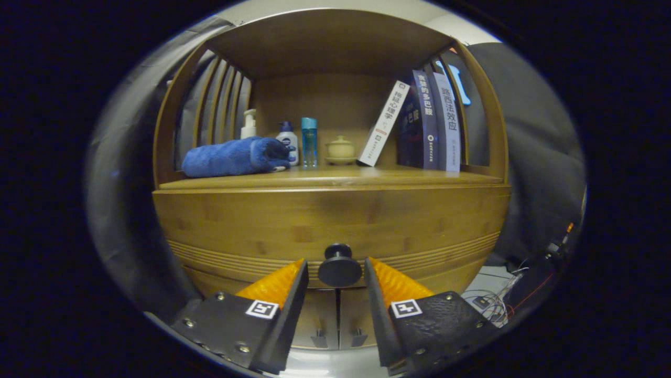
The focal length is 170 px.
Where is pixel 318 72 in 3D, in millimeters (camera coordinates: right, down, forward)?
(-69, -465, 420)

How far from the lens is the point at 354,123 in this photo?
476 millimetres

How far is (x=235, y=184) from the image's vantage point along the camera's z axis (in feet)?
0.509

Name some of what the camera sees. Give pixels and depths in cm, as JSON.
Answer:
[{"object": "rolled blue towel", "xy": [236, 156], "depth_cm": 19.7}, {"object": "drawer knob", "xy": [340, 267], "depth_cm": 13.4}, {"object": "tabletop", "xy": [325, 178], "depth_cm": 16.2}]

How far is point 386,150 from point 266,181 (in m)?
0.429

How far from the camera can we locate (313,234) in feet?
0.536

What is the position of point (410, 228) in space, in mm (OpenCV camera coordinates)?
(77, 40, 173)

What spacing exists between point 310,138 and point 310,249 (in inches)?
12.88

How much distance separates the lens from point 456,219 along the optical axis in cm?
17.9

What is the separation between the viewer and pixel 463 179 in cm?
17.7

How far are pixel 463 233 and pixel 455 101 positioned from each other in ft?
1.000

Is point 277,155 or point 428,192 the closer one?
point 428,192

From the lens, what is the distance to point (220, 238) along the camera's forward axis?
0.518 feet

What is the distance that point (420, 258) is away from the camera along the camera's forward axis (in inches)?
7.21

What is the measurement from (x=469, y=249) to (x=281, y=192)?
0.272 meters

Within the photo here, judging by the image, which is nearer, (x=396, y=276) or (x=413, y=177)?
(x=396, y=276)

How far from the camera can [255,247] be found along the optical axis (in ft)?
0.533

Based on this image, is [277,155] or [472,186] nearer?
[472,186]
